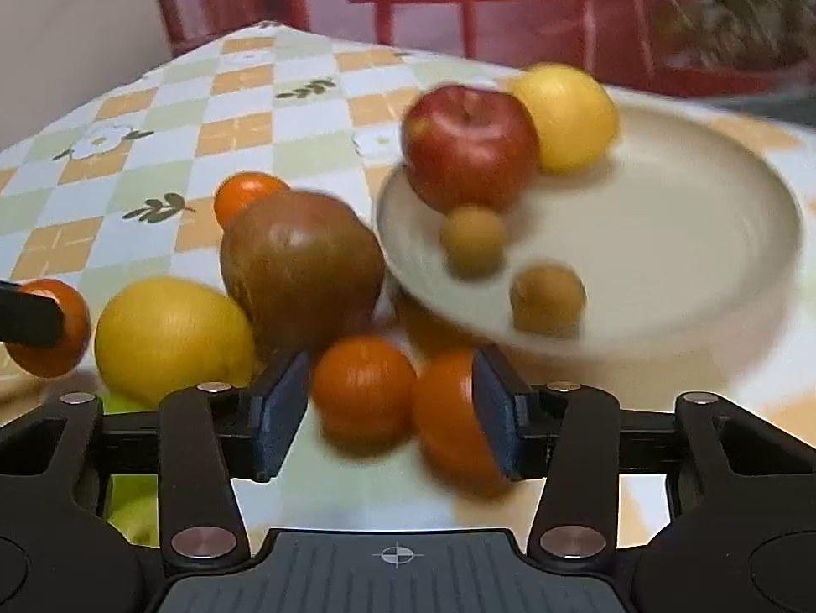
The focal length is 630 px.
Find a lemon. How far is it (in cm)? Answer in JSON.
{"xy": [574, 115], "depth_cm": 30.6}
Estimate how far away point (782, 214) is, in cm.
24.8
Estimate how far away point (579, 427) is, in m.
0.084
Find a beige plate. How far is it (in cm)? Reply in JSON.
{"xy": [681, 233], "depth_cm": 27.5}
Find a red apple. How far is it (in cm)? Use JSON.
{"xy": [467, 142], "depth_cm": 27.3}
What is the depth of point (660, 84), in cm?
98.8
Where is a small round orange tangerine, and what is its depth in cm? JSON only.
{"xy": [365, 377], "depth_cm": 20.5}
